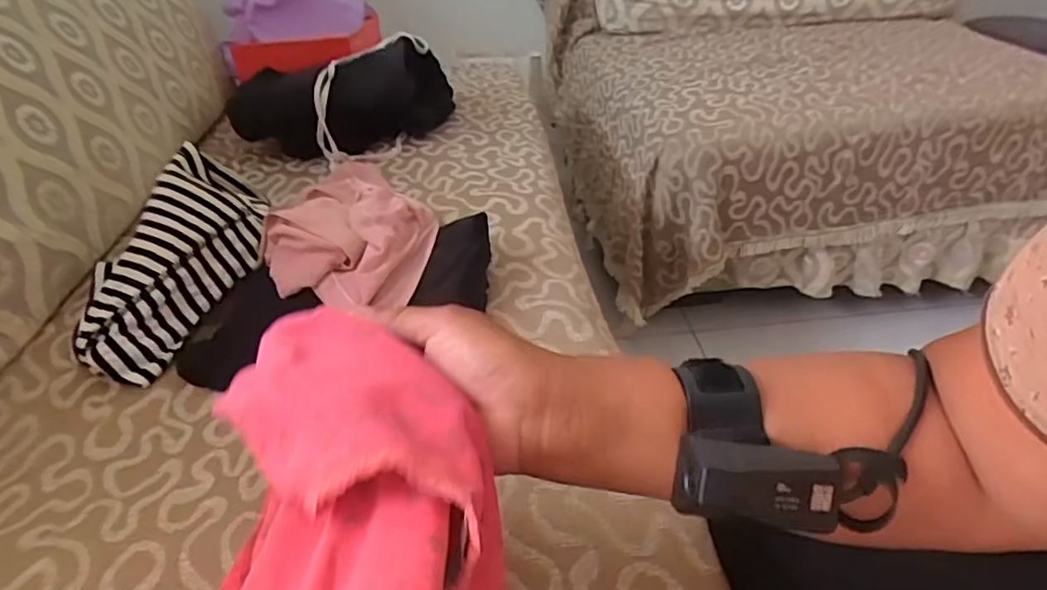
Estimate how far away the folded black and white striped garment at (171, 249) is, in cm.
61.1
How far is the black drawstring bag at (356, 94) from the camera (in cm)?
93.6
